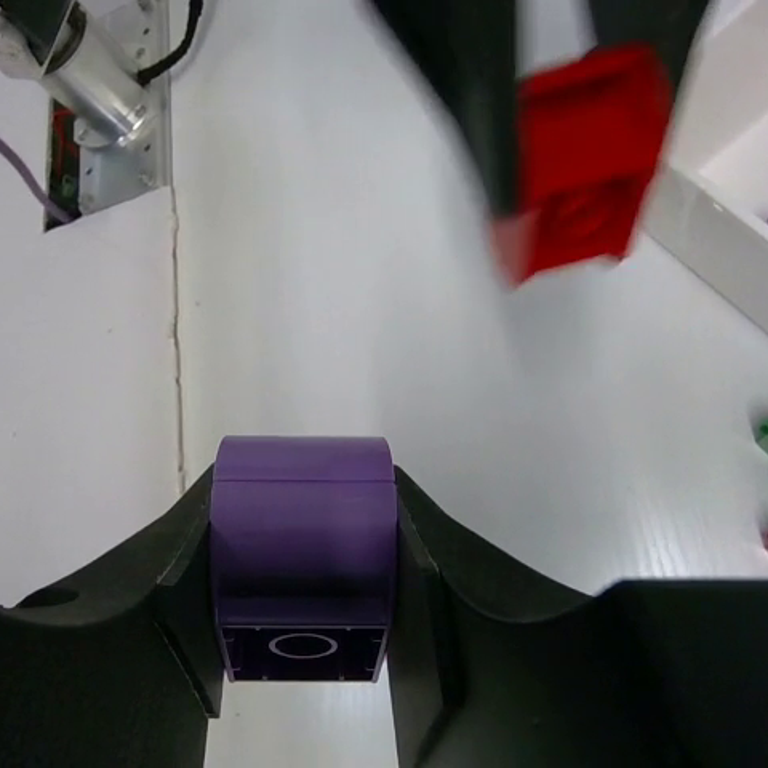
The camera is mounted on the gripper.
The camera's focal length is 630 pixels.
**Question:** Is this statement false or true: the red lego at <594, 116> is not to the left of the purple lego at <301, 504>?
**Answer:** True

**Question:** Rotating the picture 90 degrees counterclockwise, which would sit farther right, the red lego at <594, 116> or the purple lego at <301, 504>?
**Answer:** The purple lego

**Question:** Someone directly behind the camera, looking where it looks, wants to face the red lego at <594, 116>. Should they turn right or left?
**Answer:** Right

